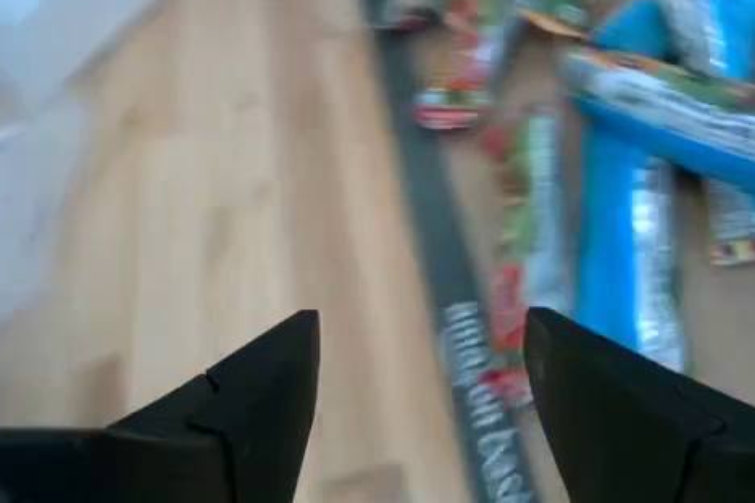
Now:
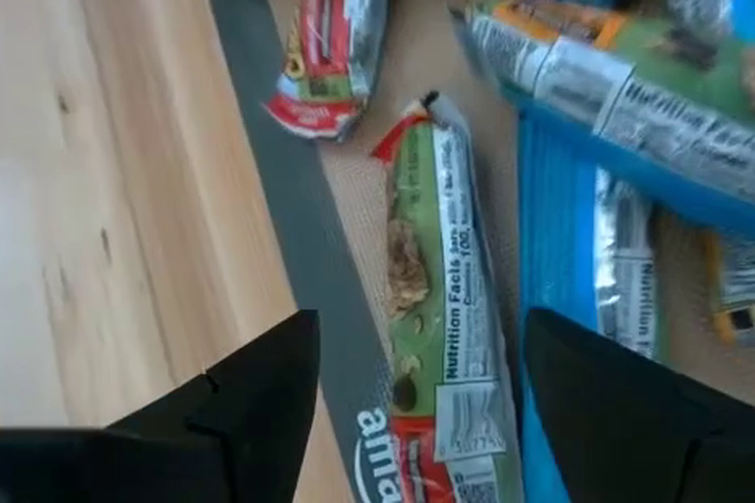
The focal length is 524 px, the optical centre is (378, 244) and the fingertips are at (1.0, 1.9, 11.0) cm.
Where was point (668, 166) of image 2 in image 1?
[682, 138]
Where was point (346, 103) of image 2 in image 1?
[473, 109]
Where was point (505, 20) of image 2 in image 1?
[589, 56]
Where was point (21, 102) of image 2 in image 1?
[206, 102]
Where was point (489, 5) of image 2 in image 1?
[579, 50]
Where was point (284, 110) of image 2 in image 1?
[426, 112]
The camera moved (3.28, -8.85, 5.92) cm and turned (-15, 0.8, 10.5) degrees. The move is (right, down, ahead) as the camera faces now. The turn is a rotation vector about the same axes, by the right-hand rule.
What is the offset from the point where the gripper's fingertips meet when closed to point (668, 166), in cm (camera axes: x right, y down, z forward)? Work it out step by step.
In image 1: (682, 138)
Lens distortion: small
With the camera's turn undone = (682, 138) rotated by (15, -0.8, -10.5) degrees = (665, -76)
Shift in y = -76 - 166 = -242 px
Pixels from centre = -76 - 244 = -320 px
Depth = (focal length · move down - pixels from centre · move ahead) / shift = (524 · (-8.85) - (-320) · 5.92) / (-242) = (-4637.4 - (-1894.4)) / (-242) = -2743 / (-242) = 11.3 cm
Right of the camera = (x - centre x) · depth / focal length = (668 - 378) · 11.3 / 524 = 6.3 cm
Down from the camera = (y - centre y) · depth / focal length = (166 - 244) · 11.3 / 524 = -1.7 cm
From the fingertips = (right, down, depth) - fingertips = (6.3, -1.7, 11.3) - (1.0, 1.9, 11.0) = (5.3, -3.6, 0.3) cm
Would the fingertips close on that exact spot? no
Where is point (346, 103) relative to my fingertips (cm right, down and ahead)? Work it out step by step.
In image 1: (473, 109)
Lens distortion: small
With the camera's turn undone = (473, 109) rotated by (15, -0.8, -10.5) degrees = (433, -68)
Shift in y = -68 - 103 = -171 px
Pixels from centre = -68 - 244 = -312 px
Depth = (focal length · move down - pixels from centre · move ahead) / shift = (524 · (-8.85) - (-312) · 5.92) / (-171) = (-4637.4 - (-1847.04)) / (-171) = -2790.36 / (-171) = 16.3 cm
Right of the camera = (x - centre x) · depth / focal length = (346 - 378) · 16.3 / 524 = -1.0 cm
Down from the camera = (y - centre y) · depth / focal length = (103 - 244) · 16.3 / 524 = -4.4 cm
From the fingertips = (right, down, depth) - fingertips = (-1.0, -4.4, 16.3) - (1.0, 1.9, 11.0) = (-2.0, -6.3, 5.3) cm
Would the fingertips close on that exact spot? no
